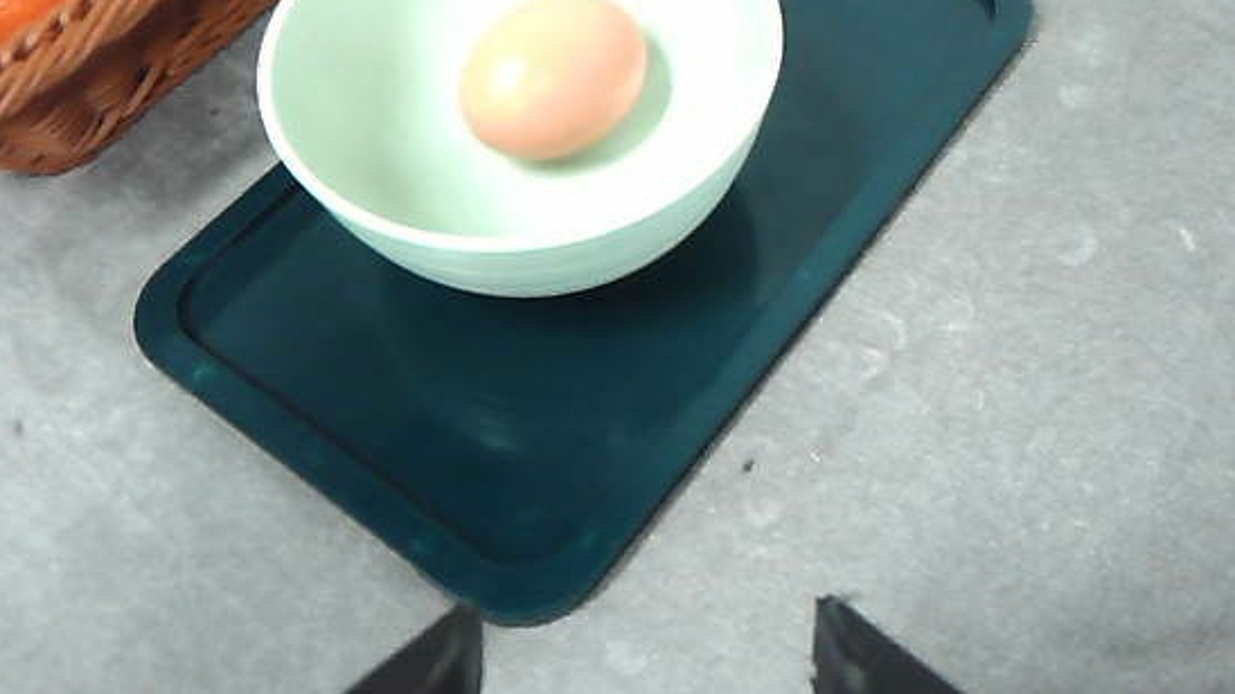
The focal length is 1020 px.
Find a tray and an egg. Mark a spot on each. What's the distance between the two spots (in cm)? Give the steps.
Tray: pixel (505, 438), depth ~ 27.6 cm
Egg: pixel (551, 77), depth ~ 28.3 cm
Offset in the image plane ~ 10.0 cm
Depth offset = 28.3 - 27.6 = 0.7 cm
Distance = sqrt(offset in the image plane**2 + depth offset**2) = sqrt(10.0**2 + 0.7**2) = 10.0 cm
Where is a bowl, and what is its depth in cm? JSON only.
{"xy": [370, 37], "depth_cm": 28.9}
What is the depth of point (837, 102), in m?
0.323
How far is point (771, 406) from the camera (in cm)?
28.0
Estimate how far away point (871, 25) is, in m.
0.337
